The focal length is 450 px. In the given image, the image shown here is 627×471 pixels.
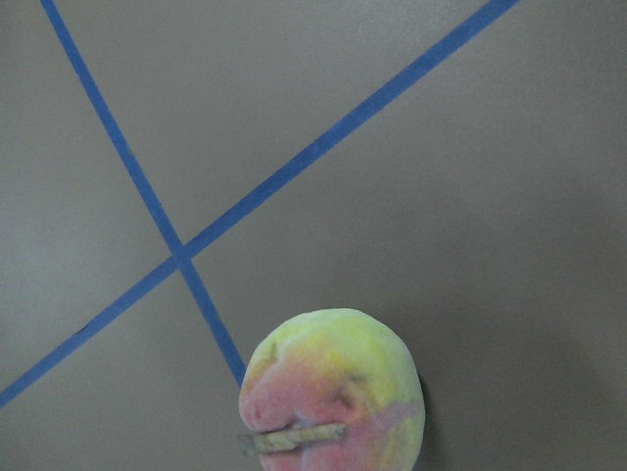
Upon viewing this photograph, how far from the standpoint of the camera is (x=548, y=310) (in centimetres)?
20.8

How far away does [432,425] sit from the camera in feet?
0.73

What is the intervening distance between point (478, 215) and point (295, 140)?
10.9 cm

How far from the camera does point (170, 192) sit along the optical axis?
292 mm

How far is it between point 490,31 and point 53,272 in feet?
1.05

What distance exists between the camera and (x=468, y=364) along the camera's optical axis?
21.9 centimetres

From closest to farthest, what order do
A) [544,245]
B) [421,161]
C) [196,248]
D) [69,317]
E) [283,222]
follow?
[544,245] → [421,161] → [283,222] → [196,248] → [69,317]

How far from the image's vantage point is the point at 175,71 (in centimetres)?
29.7

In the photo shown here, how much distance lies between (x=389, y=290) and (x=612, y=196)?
0.363ft

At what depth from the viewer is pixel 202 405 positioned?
0.27 meters

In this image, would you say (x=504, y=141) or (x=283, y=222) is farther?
(x=283, y=222)

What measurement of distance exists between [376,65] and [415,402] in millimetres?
172

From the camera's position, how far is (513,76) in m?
0.22

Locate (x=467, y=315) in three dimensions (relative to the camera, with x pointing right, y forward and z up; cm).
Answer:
(7.5, 22.1, -4.0)

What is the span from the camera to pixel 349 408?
0.17 meters

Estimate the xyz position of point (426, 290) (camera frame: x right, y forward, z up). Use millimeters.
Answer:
(57, 229, -29)

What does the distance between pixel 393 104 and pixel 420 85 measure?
0.055ft

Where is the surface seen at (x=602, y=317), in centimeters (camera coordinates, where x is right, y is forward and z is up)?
(12.8, 20.0, -3.7)

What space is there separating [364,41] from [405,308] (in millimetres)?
147

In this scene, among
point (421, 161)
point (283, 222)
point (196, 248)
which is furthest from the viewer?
point (196, 248)

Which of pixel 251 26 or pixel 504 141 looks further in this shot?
pixel 251 26

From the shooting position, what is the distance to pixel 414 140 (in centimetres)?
23.6
